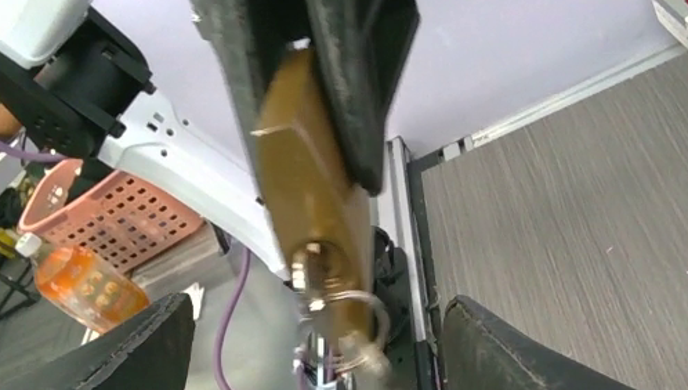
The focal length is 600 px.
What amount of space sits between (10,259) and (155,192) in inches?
132.39

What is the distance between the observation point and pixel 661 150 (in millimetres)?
585

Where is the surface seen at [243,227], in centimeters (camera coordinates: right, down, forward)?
(-8.4, 2.7, 49.5)

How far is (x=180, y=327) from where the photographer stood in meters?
0.130

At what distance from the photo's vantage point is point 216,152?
490mm

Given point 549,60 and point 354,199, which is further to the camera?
point 549,60

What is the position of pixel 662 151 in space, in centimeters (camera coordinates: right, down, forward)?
(30.6, -4.1, 58.5)

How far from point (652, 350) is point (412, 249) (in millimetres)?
275

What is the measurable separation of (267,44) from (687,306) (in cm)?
44.5

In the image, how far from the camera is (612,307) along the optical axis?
502mm

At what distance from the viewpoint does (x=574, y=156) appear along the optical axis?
64.3 cm

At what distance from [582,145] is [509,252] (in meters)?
0.147

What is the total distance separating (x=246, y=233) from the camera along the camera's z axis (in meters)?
0.499

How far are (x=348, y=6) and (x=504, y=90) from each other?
0.693 m

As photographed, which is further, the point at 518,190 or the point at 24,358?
the point at 24,358

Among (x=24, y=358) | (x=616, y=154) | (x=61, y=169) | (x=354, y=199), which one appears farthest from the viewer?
(x=24, y=358)

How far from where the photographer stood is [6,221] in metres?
3.632

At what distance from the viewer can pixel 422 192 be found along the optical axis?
756mm

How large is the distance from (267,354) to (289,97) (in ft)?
1.967

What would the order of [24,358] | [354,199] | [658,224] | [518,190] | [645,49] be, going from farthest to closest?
[24,358] → [645,49] → [518,190] → [658,224] → [354,199]

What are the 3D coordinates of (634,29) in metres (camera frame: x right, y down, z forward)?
(0.353, -0.200, 0.746)

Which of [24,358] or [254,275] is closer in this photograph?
[254,275]

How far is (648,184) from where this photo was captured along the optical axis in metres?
0.566
